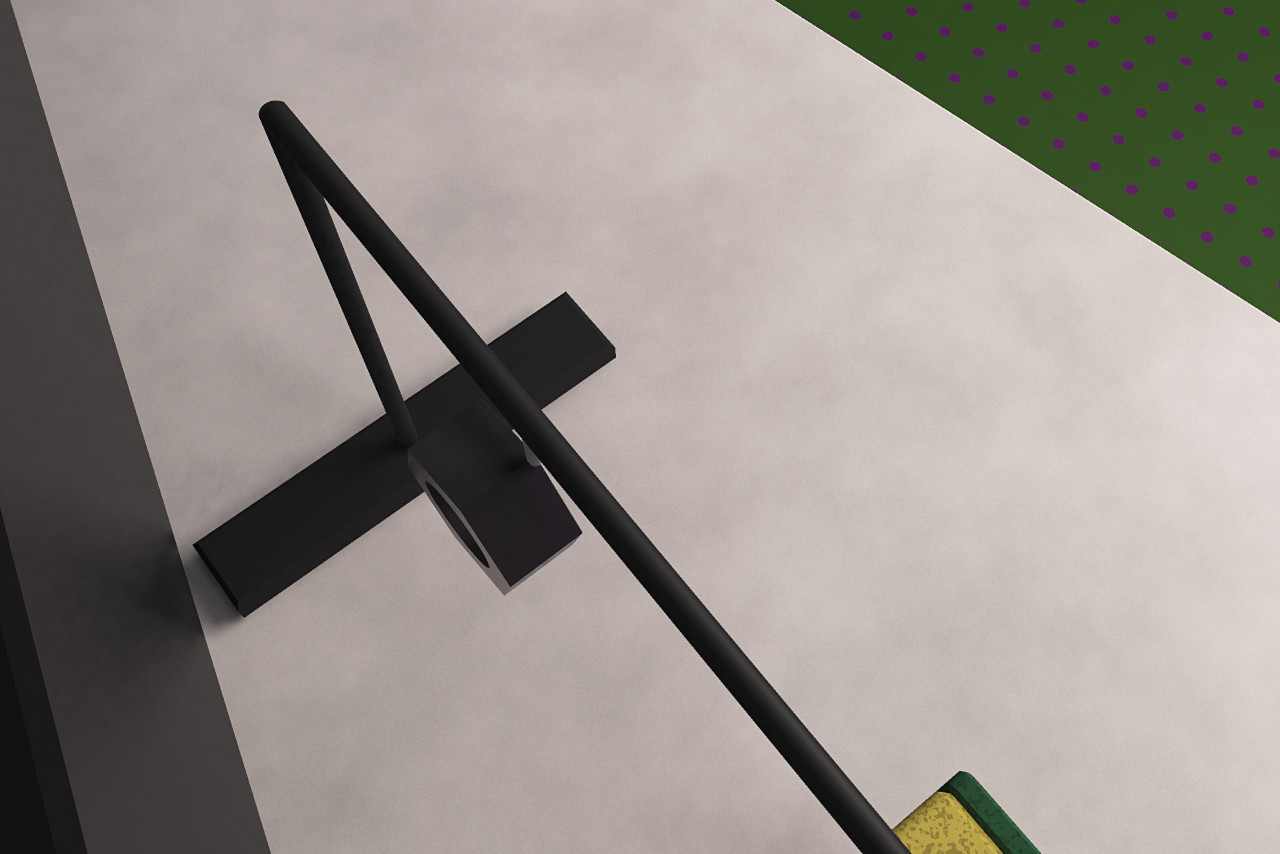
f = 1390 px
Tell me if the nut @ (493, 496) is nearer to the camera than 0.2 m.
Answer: no
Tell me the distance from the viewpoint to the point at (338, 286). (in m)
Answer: 0.382 m
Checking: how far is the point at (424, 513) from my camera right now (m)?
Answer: 0.489 m
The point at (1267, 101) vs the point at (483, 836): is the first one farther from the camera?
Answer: yes
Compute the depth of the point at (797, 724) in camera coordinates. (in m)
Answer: 0.255 m
